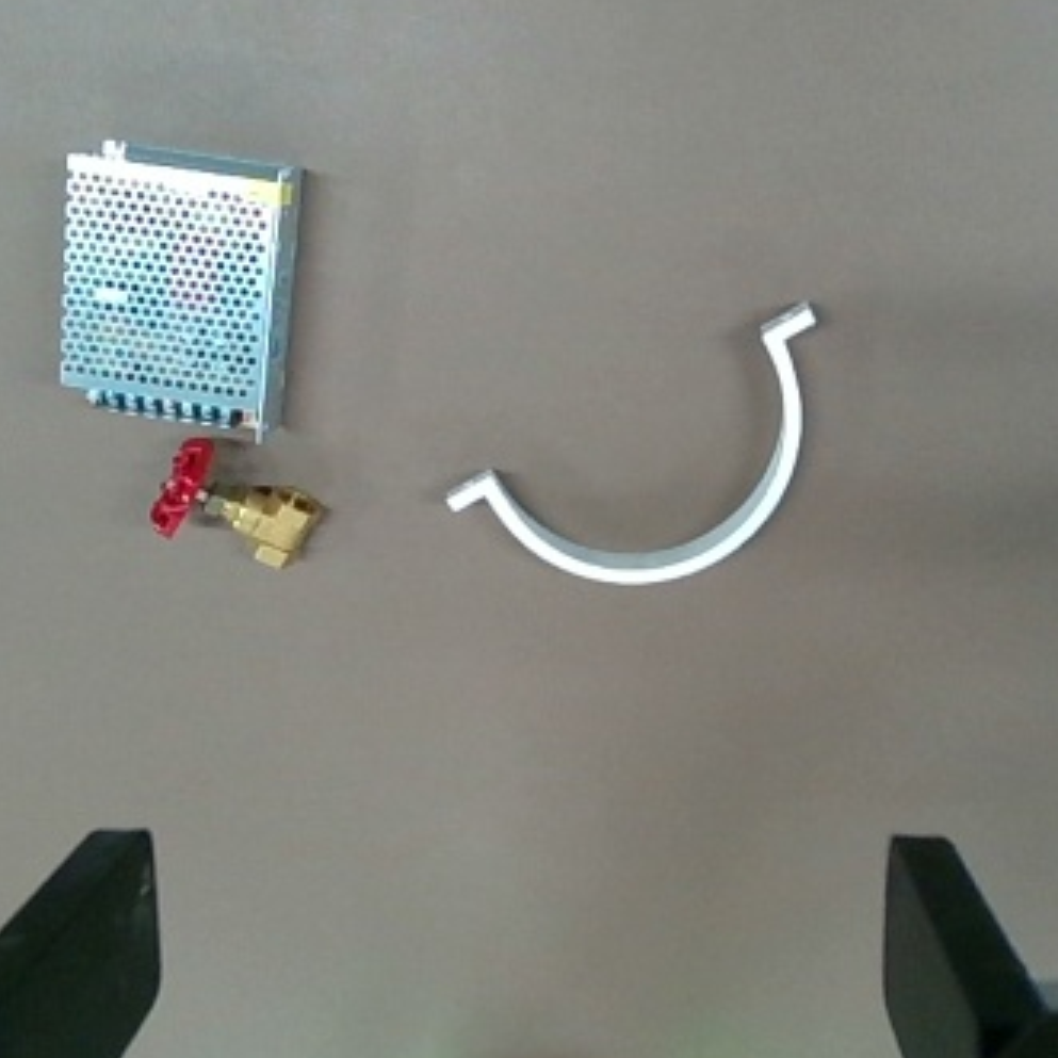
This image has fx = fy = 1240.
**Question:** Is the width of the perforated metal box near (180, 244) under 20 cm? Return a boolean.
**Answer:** true

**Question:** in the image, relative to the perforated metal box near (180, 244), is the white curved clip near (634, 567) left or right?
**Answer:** right

